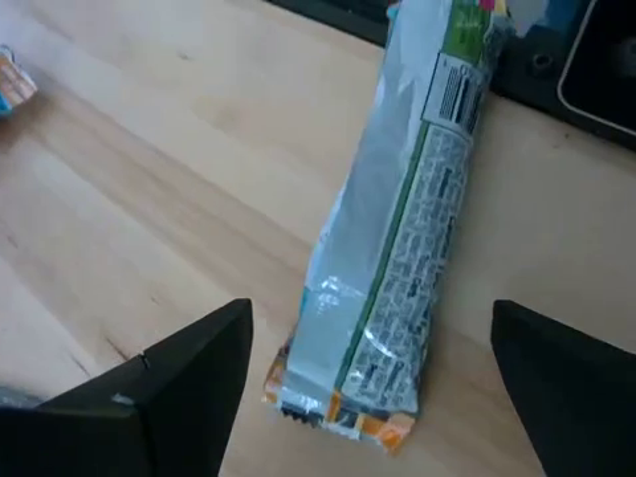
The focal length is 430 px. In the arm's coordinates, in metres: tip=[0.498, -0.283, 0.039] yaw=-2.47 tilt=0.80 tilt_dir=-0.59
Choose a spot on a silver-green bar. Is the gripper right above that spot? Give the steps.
Silver-green bar: pixel (404, 252)
Where the gripper would land: (373, 318)
Gap right in the picture ≈ 0.012 m
Gap up in the picture ≈ 0.011 m
Picture right, in the arm's axes = (cos(yaw), sin(yaw)) = (cos(-2.47), sin(-2.47)) = (-0.783, -0.622)
Picture up, in the arm's axes = (-sin(yaw), cos(yaw)) = (0.622, -0.783)
Move = gap right * picture right + gap up * picture up = 0.012 * (-0.783, -0.622) + 0.011 * (0.622, -0.783) = (-0.003, -0.016) m
New position = tip + move = (0.498, -0.283) + (-0.003, -0.016) = (0.495, -0.299) m
Length of the move = sqrt((-0.003)^2 + (-0.016)^2) = 0.016 m
Lined up (within 0.02 m)? 0.016 < 0.02, so yes
